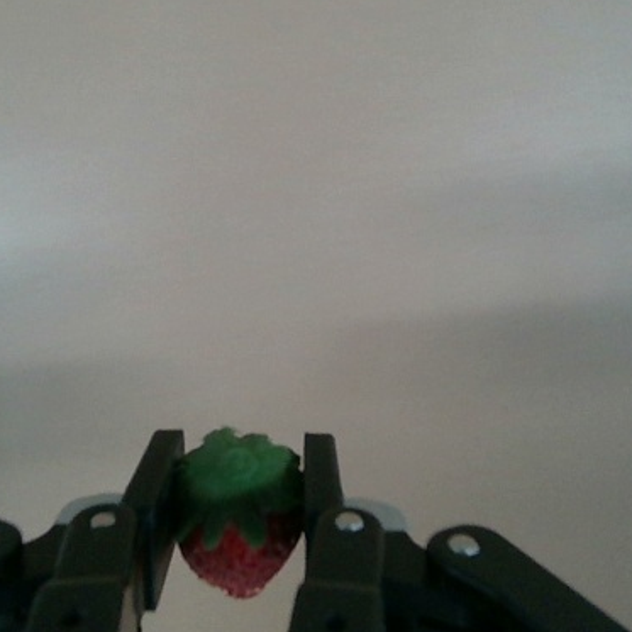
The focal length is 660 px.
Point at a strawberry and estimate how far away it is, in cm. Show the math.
Pixel: (238, 488)
Edge pixels: (238, 436), (238, 597)
Apparent size = 597 - 436 = 161 px
Physical size ≈ 3.2 cm
Depth = focal length × physical size / apparent size = 660 × 3.2 / 161 = 13.1 cm
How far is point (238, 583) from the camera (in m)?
0.135
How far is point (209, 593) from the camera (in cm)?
33.8
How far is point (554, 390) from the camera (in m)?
0.332
